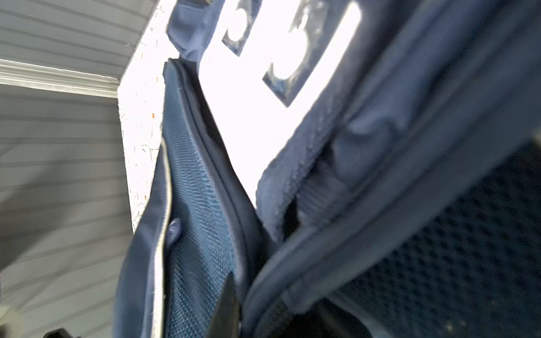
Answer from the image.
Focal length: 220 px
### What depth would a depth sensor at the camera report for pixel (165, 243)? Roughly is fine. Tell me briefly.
15 centimeters from the camera.

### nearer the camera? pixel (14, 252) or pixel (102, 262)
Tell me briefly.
Pixel (14, 252), it seems.

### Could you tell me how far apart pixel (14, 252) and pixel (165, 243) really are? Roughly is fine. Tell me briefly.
approx 67 centimeters

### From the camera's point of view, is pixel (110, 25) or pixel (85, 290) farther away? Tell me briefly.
The farther one is pixel (85, 290).

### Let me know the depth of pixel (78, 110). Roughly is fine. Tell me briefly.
Depth: 61 centimeters.

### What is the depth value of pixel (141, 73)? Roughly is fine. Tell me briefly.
Pixel (141, 73) sits about 48 centimeters away.

